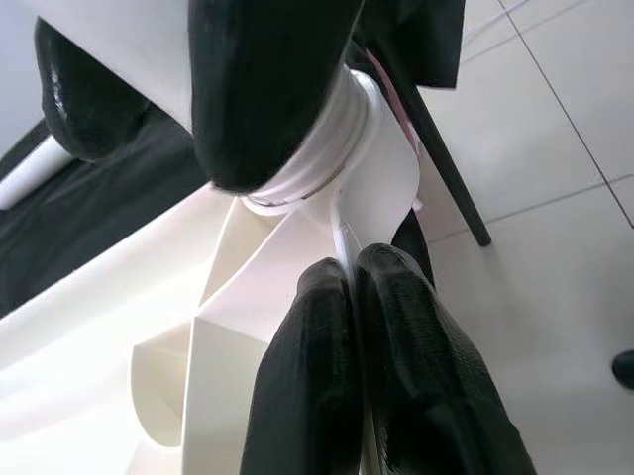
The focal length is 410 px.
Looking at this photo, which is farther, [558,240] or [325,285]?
[558,240]

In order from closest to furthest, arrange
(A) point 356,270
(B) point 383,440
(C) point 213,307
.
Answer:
(B) point 383,440 → (A) point 356,270 → (C) point 213,307

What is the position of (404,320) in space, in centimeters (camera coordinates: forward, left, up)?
(6.4, -1.3, -1.3)

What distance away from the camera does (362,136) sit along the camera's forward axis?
0.11 m

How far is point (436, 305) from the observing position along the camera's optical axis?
0.07 metres

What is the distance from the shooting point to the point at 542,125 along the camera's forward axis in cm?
90.6

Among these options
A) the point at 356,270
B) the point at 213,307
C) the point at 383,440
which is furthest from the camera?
the point at 213,307

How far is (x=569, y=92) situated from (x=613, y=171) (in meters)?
0.22

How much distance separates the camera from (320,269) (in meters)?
0.09

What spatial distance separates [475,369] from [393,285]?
19mm

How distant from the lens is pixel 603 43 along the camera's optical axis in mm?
904

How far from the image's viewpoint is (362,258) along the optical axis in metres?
0.09

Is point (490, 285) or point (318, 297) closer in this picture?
point (318, 297)

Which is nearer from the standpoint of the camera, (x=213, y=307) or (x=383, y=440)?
(x=383, y=440)

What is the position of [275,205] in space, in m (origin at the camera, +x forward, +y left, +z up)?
(0.117, 0.013, 0.009)

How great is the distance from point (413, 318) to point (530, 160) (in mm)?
967

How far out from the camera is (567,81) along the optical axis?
0.92 meters

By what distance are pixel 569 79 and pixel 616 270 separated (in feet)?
1.48

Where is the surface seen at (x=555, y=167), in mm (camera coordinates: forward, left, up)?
(862, -504, 148)

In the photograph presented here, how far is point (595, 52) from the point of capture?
35.65 inches

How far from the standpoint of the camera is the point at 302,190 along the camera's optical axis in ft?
0.36
